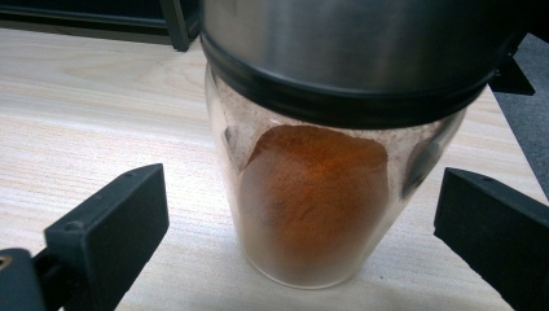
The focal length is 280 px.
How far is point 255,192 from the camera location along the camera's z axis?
0.09 meters

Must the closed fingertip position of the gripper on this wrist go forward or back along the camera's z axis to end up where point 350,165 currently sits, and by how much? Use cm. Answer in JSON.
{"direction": "back", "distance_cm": 3.9}

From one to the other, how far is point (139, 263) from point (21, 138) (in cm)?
24.2

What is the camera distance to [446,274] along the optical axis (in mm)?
161

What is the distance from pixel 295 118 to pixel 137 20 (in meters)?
0.36

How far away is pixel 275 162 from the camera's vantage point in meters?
0.08

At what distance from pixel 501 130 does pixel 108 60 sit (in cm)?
41.4

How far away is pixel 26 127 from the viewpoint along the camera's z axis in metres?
0.25

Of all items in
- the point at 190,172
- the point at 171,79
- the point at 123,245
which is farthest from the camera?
the point at 171,79

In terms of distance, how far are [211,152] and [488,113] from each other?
0.26 metres

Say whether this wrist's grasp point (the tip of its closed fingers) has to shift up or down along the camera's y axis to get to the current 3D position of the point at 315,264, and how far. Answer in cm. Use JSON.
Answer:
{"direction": "down", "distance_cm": 4.2}

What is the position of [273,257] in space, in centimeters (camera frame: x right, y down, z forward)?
(0.0, 4.6, 12.8)

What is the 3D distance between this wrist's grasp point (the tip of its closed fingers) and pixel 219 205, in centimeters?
9.7

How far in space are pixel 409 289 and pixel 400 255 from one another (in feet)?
0.06

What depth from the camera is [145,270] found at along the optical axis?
0.16m

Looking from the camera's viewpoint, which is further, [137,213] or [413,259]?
[413,259]

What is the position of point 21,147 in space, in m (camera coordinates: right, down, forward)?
(-0.208, -0.007, 0.230)

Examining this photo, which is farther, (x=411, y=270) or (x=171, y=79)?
(x=171, y=79)

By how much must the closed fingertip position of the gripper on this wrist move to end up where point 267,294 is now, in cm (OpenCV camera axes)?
(-1.2, 7.0, 4.2)

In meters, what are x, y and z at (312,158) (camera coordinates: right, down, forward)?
(0.010, 0.001, 0.073)

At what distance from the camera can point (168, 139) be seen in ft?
0.78

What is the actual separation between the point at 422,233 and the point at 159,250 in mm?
164

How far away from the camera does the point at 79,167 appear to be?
215mm

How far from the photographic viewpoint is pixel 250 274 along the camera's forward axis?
0.16m

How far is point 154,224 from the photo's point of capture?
8.5 cm

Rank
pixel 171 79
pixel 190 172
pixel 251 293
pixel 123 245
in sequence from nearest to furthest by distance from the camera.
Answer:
pixel 123 245, pixel 251 293, pixel 190 172, pixel 171 79

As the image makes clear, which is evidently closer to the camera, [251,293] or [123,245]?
[123,245]
